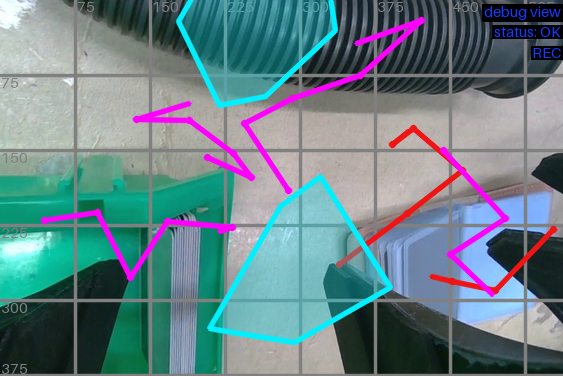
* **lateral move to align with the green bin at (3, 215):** 6.9 centimetres to the left
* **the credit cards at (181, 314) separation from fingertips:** 2.6 centimetres
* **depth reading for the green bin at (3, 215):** 11.6 centimetres
